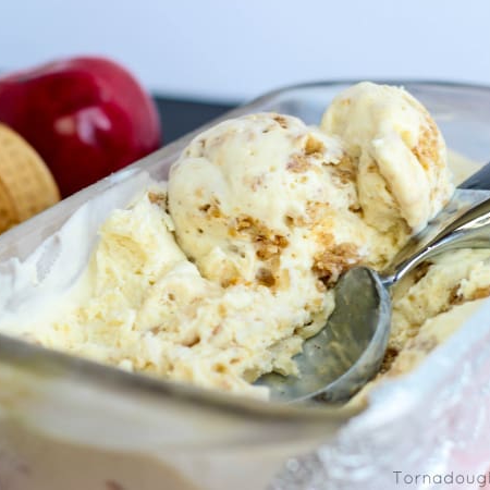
Would a ruler show the scoop of ice cream near <268, 205> as wider than 11 centimetres?
Answer:
no
Checking: how far is the yellow ice cream near <392, 154> from the waffle cone near <12, 166>? Round it.
Answer:
18 centimetres
What's the z-distance of the scoop of ice cream near <268, 205> from the camera? Round it.
Answer:
35 centimetres
Is the yellow ice cream near <392, 154> nearer the camera than the waffle cone near <12, 166>, or is it the reverse?
Answer:
the yellow ice cream
How far would I have to move to get from the scoop of ice cream near <268, 205> to the red apple near <69, 115> in a straight line? Round it.
Answer:
19 centimetres
What distance is the red apple near <69, 115> from the camera at? Round it.
Answer:
52 centimetres
